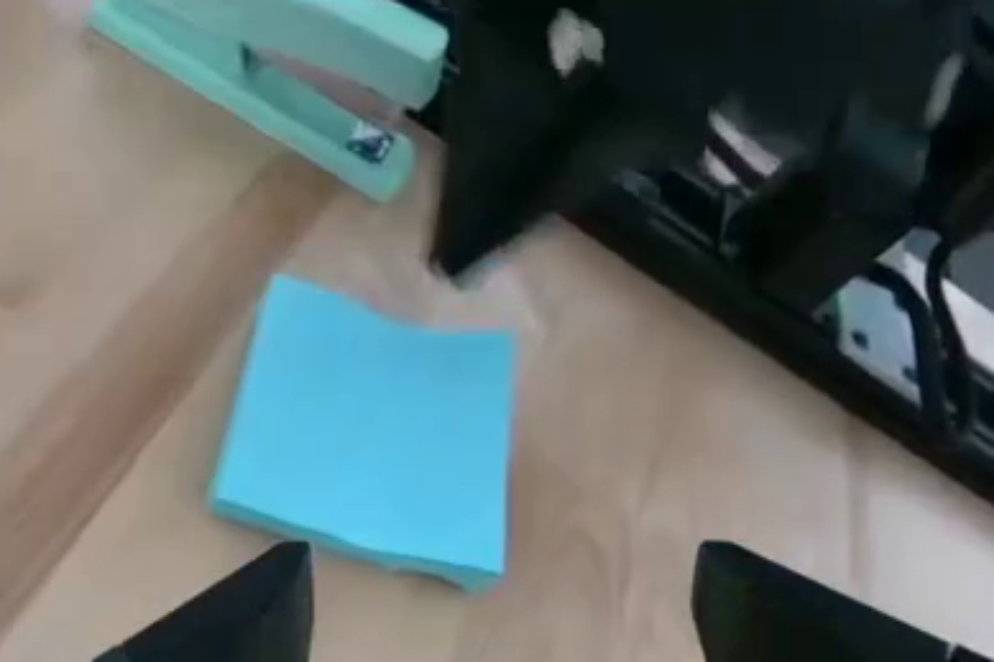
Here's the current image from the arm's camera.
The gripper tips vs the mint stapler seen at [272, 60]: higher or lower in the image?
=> lower
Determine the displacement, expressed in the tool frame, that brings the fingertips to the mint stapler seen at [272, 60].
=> left 0.062m; up 0.075m; forward 0.210m
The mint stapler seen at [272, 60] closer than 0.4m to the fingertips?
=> yes
